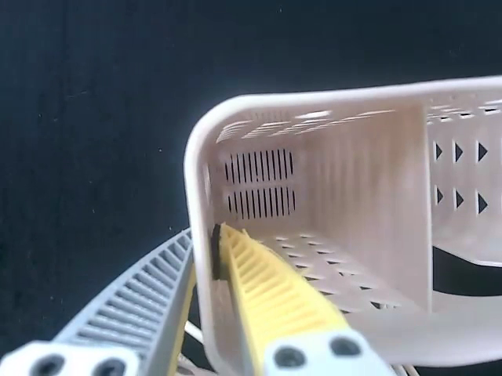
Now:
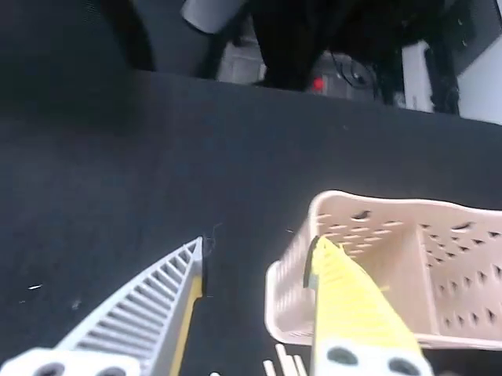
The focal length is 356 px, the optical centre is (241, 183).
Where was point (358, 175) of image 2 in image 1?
[405, 30]
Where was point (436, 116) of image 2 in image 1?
out of view
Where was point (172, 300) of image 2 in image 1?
on the gripper
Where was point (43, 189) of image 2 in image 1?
out of view
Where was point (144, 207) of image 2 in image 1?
[67, 110]
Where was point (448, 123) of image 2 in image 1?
out of view
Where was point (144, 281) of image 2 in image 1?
on the gripper
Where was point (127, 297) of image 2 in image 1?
on the gripper
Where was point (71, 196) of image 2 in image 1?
out of view
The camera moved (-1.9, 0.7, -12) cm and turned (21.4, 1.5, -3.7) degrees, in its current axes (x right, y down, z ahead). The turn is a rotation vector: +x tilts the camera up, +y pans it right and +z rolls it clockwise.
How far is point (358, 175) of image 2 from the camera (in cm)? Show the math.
In image 1: (405, 30)
Lens distortion: small
Without the rotation = (405, 30) rotated by (-21.4, -1.5, 3.7) degrees = (386, 182)
Parallax in x = 386 - 358 = 28 px
Pixels from centre = 386 - 241 = 145 px
Depth = (focal length * move right - pixels from centre * move ahead) / parallax = (356 * (-1.9) - 145 * (-12)) / 28 = (-676.4 - (-1740)) / 28 = 1063.6 / 28 = 38.0 cm
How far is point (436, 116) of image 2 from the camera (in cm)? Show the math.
In image 1: out of view, so can't triangulate
Depth ≈ 40.6 cm
